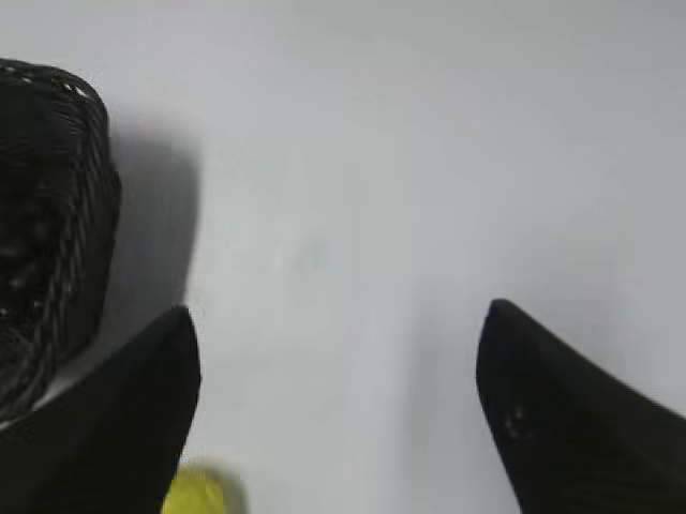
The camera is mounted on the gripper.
| pixel (21, 435) distance from lens | 0.07 meters. |
| pixel (236, 131) distance from viewpoint | 0.38 meters. |
| dist pixel (383, 224) to pixel (236, 131) | 0.13 meters. |
| Euclidean distance pixel (626, 150) to pixel (617, 257) | 0.07 meters. |
| camera range to pixel (383, 224) | 0.37 meters. |
| measured depth of pixel (315, 149) | 0.38 meters. |
| depth of pixel (617, 257) | 0.36 meters. |
